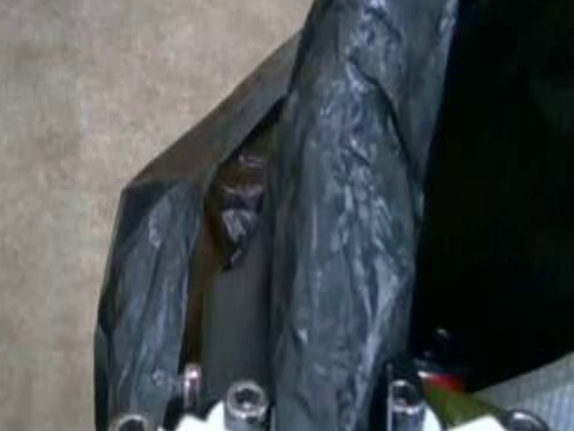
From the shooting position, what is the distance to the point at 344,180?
0.103 m

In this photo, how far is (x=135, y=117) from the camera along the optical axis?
0.832 metres

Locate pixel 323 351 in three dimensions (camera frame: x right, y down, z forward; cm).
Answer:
(0.6, 1.6, 9.3)

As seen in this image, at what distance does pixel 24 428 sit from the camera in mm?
573

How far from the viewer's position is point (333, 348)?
0.093 metres

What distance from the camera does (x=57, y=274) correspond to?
0.667 m

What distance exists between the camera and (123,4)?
0.927m

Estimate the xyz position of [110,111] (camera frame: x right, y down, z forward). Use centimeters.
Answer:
(-25.5, -11.2, 81.5)

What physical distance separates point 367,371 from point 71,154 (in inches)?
28.74

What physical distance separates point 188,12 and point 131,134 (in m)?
0.248

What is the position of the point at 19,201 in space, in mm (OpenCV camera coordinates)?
(-333, -14, 689)

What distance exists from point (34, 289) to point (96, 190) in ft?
0.463

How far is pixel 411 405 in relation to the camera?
3.73 inches

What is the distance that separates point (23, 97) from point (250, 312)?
75.2 centimetres

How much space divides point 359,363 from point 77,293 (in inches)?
24.95

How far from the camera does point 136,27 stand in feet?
2.999

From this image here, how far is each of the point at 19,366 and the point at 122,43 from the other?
1.424 ft

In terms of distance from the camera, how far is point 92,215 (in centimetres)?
72.6
